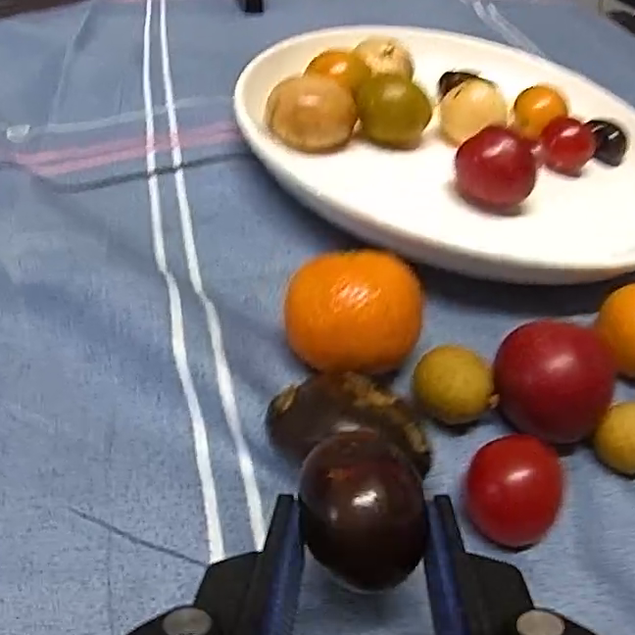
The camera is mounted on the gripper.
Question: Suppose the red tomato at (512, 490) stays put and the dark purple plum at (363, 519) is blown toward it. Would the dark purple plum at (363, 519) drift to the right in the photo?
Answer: yes

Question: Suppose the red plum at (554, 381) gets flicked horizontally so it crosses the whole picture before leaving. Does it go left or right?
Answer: left

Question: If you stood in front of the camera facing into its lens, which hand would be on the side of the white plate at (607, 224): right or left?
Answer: left

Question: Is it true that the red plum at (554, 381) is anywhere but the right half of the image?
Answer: no

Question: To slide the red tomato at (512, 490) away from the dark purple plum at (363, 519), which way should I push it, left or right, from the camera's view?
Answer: right

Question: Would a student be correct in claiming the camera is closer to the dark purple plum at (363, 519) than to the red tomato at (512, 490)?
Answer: yes

